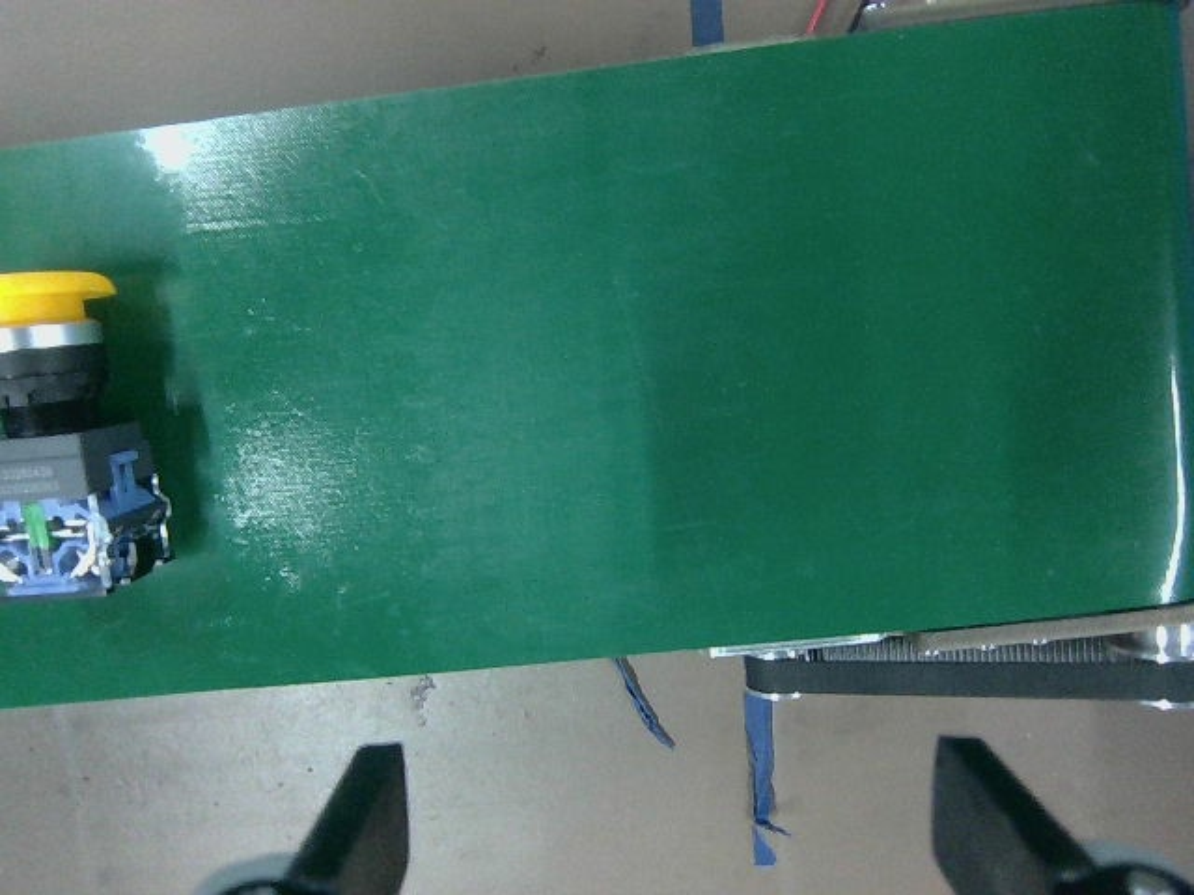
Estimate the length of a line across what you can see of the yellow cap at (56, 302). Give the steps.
True size ≈ 1.2 cm
Edges: (55, 270), (58, 321)
Apparent size = √((58 − 55)² + (321 − 270)²) = 51 px
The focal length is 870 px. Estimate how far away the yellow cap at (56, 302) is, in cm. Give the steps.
Distance = focal length × true size / apparent size = 870 × 1.2 / 51 = 20.5 cm
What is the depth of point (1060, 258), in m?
0.215
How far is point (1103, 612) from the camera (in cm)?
22.1
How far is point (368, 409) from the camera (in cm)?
22.8
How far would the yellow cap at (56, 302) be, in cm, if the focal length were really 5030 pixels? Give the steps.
Distance = focal length × true size / apparent size = 5030 × 1.2 / 51 = 118.4 cm
